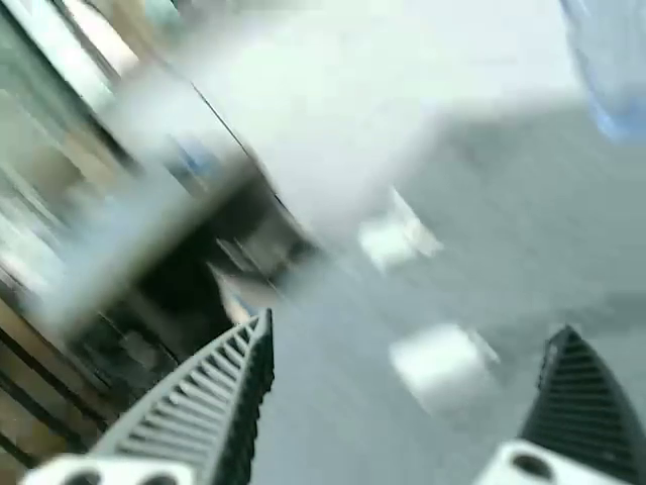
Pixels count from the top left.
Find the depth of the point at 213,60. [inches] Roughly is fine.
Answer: 37 inches, roughly.
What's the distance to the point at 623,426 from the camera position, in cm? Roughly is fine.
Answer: Looks like 8 centimeters.
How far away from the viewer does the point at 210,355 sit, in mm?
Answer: 105 millimeters.
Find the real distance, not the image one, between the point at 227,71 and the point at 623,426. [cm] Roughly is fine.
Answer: I'd say 94 centimeters.
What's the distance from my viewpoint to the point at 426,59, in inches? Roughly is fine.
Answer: Somewhere near 23 inches.
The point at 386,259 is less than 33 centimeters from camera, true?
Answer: no
